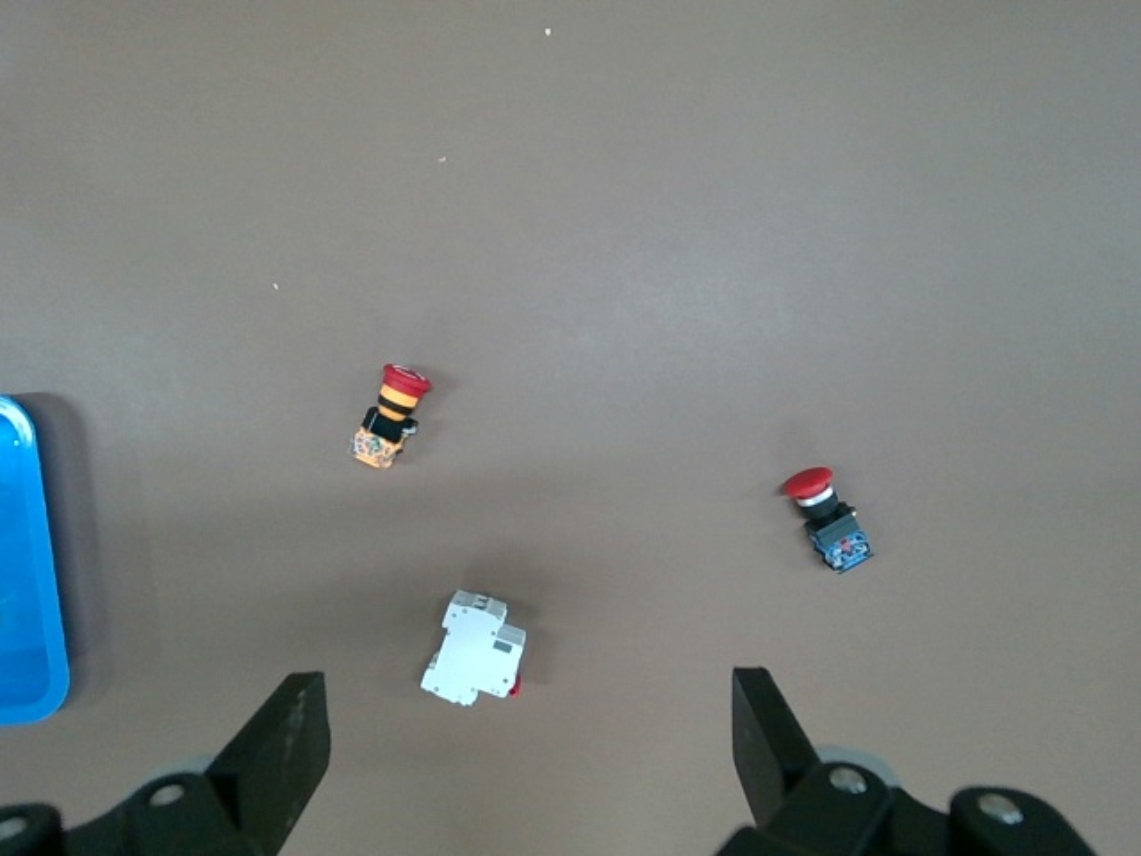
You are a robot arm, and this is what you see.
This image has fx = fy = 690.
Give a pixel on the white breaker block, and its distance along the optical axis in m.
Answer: <473, 650>, 0.533 m
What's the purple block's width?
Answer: can't see any purple block
